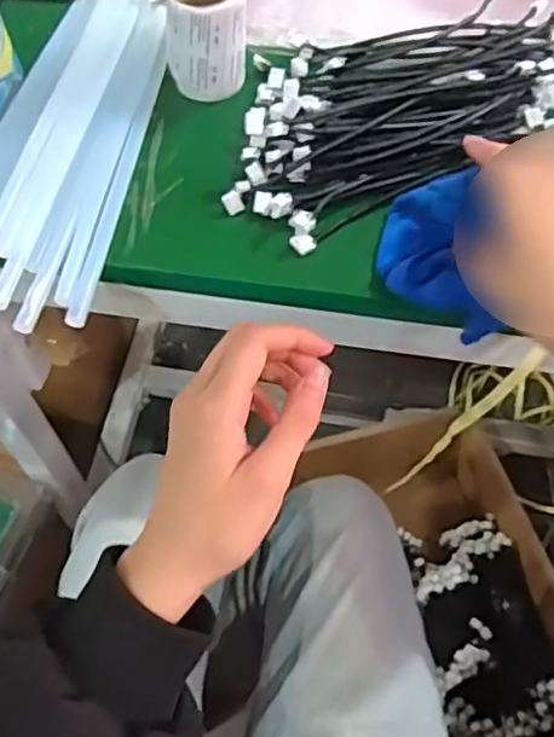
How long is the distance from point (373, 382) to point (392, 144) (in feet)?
2.721

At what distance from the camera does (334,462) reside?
0.969 m

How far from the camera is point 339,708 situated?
50.9 centimetres

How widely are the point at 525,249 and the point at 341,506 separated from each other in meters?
0.314

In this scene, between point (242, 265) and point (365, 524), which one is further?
point (365, 524)

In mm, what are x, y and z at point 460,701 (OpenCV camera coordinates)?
(230, 420, 942)

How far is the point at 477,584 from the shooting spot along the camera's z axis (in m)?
0.982

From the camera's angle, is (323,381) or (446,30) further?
(446,30)

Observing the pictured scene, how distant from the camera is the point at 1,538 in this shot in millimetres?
829

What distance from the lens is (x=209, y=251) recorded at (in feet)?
1.443

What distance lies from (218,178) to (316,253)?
0.316 ft

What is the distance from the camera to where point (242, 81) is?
51.6 centimetres

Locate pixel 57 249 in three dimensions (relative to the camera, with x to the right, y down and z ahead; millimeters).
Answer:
(-140, -76, 427)

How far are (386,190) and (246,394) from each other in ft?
0.710

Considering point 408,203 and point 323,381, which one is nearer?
point 323,381

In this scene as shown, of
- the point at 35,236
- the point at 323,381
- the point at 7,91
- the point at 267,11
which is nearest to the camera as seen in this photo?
the point at 323,381

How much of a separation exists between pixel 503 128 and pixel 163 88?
0.827 ft

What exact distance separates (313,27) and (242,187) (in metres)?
0.188

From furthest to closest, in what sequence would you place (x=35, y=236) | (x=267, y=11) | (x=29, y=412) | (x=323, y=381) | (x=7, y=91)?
1. (x=29, y=412)
2. (x=267, y=11)
3. (x=7, y=91)
4. (x=35, y=236)
5. (x=323, y=381)

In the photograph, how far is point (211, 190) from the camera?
46.9 centimetres

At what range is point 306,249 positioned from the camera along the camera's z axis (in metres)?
0.433

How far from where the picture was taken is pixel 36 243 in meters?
0.425

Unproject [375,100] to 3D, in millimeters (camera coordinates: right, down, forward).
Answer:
(68, -187, 470)
